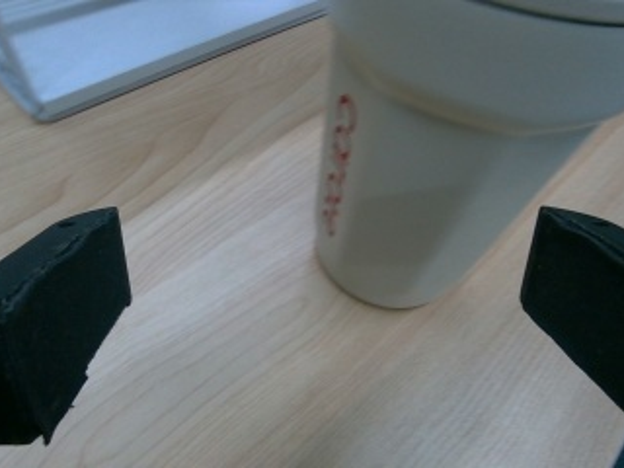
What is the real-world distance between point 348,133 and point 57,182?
0.542 ft

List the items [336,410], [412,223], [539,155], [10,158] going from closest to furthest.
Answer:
[539,155], [412,223], [336,410], [10,158]

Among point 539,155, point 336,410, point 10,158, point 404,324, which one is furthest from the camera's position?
point 10,158

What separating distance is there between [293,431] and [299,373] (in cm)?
2.2

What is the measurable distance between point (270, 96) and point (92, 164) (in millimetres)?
119

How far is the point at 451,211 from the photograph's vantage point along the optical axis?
13.3cm

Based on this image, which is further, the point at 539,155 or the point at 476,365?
the point at 476,365

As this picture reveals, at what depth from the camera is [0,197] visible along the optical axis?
20.4cm

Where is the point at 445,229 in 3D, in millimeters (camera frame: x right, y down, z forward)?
(44, -2, 140)

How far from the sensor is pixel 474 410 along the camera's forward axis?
171 mm

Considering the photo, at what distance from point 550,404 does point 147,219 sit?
0.653ft

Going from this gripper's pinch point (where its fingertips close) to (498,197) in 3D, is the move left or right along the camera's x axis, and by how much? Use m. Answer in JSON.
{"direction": "right", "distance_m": 0.050}

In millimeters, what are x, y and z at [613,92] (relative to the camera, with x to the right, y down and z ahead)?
(67, -32, 96)

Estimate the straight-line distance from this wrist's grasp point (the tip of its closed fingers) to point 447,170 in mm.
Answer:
38

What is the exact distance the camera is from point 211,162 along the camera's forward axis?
0.775ft

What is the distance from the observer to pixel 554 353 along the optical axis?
0.191m

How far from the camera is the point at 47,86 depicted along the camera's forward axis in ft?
0.776

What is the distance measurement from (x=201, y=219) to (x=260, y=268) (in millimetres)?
41

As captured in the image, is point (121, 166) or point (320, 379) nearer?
point (320, 379)

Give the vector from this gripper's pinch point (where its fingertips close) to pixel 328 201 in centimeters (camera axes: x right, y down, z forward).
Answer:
(0.1, -1.5, 5.3)

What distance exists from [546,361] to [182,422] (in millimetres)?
155

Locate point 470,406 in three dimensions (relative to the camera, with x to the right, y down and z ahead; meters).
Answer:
(0.064, 0.070, 0.172)

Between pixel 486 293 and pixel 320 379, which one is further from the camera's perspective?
pixel 486 293

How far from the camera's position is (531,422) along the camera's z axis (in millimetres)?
171

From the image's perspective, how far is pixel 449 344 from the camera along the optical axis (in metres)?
0.187

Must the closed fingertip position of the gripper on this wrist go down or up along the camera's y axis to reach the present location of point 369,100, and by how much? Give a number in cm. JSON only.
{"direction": "up", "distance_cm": 3.9}

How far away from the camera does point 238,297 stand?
0.189 m
